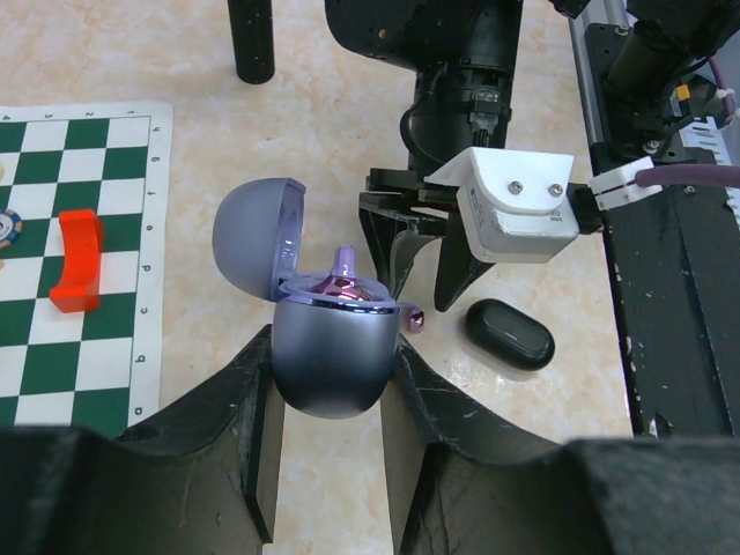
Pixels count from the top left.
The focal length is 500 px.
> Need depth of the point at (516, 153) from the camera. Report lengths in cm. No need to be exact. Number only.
22
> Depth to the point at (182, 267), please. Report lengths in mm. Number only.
384
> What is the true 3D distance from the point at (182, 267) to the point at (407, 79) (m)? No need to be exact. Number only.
0.30
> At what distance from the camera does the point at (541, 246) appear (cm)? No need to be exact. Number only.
22
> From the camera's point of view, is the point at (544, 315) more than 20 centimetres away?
yes
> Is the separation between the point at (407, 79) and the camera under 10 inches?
no
